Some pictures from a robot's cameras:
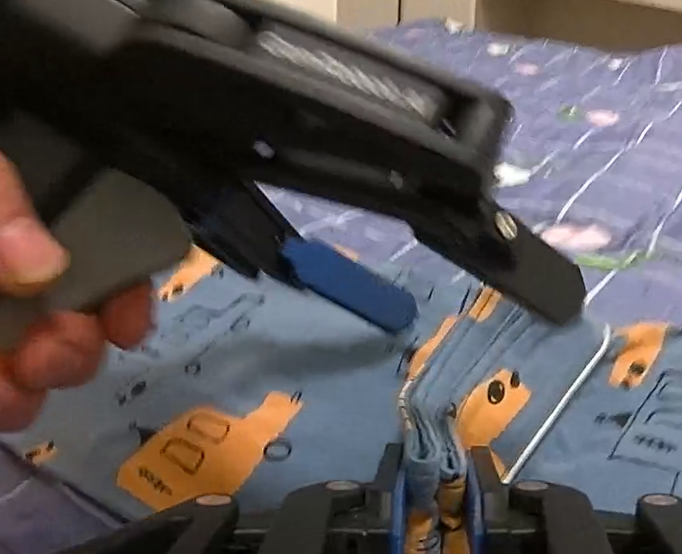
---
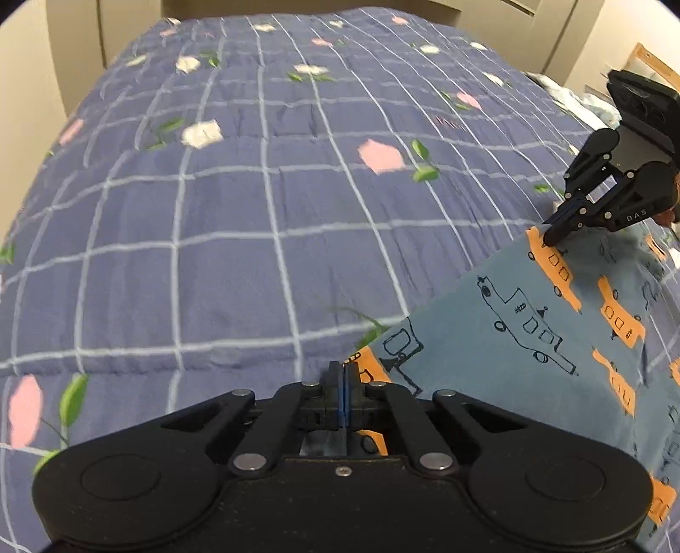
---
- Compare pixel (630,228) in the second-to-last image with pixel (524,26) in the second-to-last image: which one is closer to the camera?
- Pixel (630,228) in the second-to-last image.
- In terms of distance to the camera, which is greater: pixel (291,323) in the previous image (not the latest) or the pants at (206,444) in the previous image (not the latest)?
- Pixel (291,323) in the previous image (not the latest).
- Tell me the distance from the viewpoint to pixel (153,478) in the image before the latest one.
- Around 8.5 inches.
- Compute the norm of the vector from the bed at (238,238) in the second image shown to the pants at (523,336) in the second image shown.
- Around 8.1 inches.
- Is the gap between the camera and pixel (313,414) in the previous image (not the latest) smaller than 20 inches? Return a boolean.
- True
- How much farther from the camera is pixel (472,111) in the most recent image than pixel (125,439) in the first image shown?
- 6.3 inches.
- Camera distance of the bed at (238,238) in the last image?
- Around 7.7 inches.
